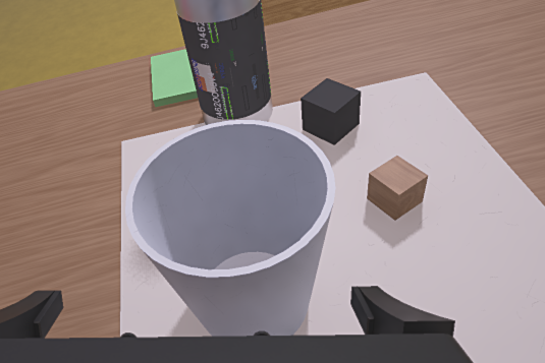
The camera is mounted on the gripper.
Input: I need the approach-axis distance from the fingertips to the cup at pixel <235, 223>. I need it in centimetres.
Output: 9.3
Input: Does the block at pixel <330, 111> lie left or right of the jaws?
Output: right
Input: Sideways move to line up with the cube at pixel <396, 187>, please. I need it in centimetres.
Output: 10.4 to the right
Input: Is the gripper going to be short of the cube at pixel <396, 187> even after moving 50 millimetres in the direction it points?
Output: Yes
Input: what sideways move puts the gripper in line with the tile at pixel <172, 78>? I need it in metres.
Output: 0.042 to the left
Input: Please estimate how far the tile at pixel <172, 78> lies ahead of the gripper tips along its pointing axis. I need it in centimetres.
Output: 27.6
